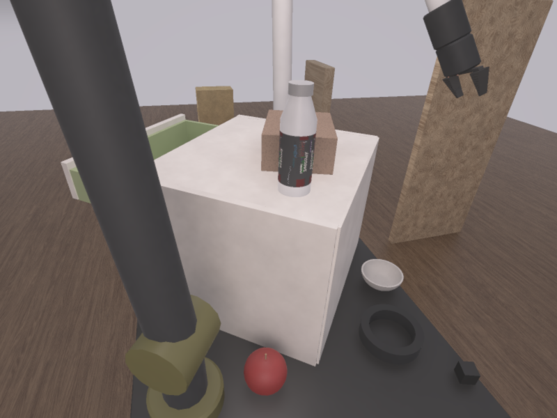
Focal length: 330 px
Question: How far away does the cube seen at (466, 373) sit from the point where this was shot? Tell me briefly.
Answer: 49.1 centimetres.

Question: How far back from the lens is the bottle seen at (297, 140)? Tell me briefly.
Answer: The camera is 39.7 centimetres from the bottle seen at (297, 140).

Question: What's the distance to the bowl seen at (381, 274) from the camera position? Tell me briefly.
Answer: Looks like 69.4 centimetres.

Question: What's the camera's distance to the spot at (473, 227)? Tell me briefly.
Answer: 226.1 centimetres, roughly.

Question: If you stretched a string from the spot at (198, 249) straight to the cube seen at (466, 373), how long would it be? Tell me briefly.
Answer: About 44.1 centimetres.

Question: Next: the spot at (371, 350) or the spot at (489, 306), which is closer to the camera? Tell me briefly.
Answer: The spot at (371, 350).

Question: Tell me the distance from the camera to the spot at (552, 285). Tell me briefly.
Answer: 180.0 centimetres.

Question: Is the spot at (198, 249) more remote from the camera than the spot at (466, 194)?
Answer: nope

